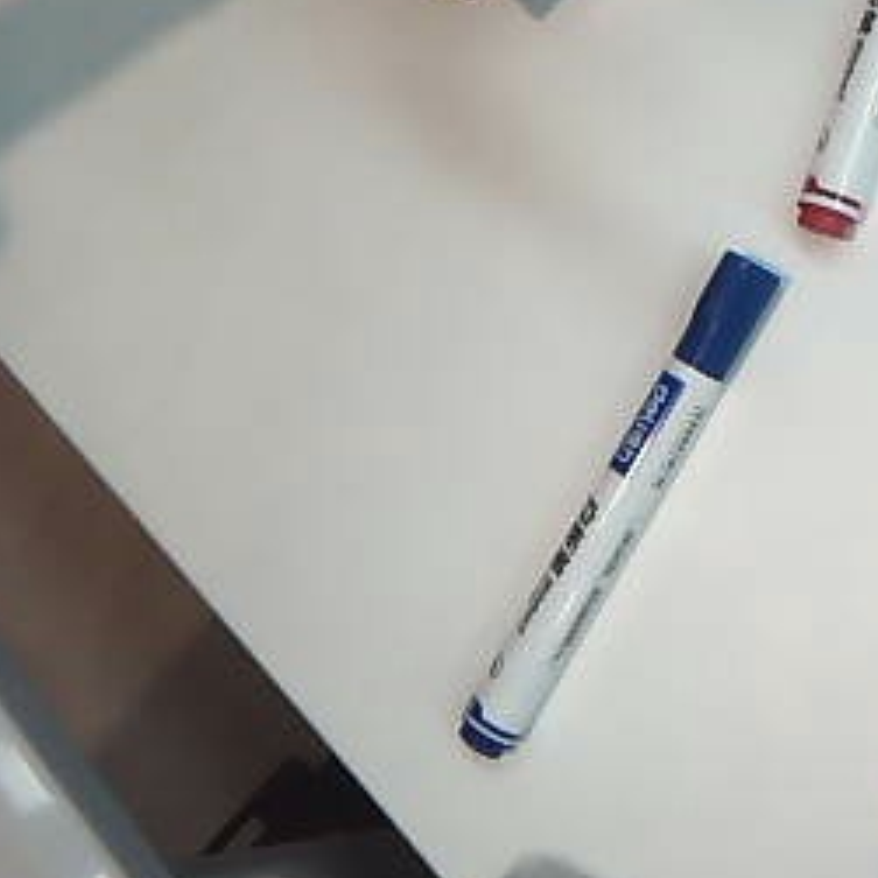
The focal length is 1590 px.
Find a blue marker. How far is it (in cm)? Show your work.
Location: (620, 505)
Endpoints: (480, 753), (758, 263)
Apparent span = √((758 − 480)² + (753 − 263)²) = 563 px
Actual span ≈ 14.4 cm
Distance from the camera = focal length × actual span / apparent span = 1590 × 14.4 / 563 = 40.7 cm
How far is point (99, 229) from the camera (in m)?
0.486
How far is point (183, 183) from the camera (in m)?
0.478
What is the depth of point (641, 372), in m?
0.419
